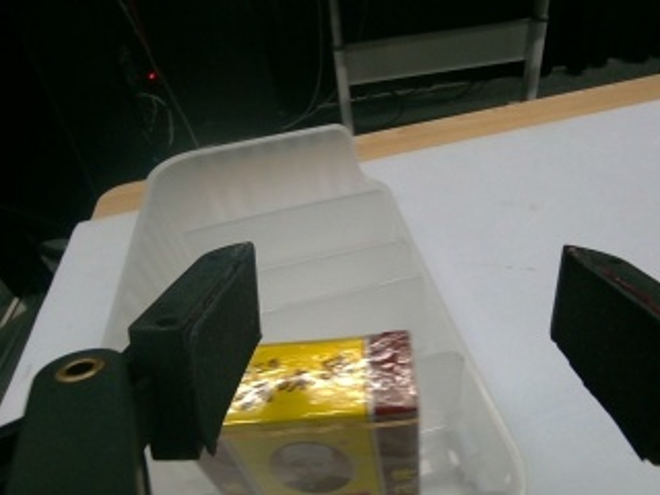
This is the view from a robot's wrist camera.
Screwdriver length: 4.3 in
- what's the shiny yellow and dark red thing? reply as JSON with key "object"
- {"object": "box"}
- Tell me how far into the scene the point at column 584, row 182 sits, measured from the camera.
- approximately 35 cm
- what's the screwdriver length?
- 4.3 in
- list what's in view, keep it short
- plastic bin, yellow box, gripper fingers, table
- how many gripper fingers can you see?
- two
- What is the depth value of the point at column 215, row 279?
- approximately 8 cm
